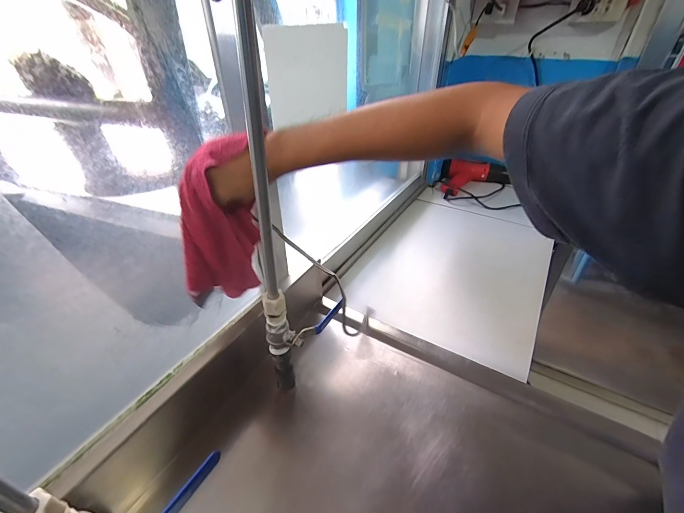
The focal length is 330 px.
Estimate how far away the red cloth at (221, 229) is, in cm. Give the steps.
Edges: (218, 136), (234, 298)
Real size ~ 22.0 cm
Size in the image = sqrt((234 - 218)**2 + (298 - 136)**2) = 163 px
Distance from the camera = focal length * real size / size in the image = 330 * 22.0 / 163 = 44.5 cm
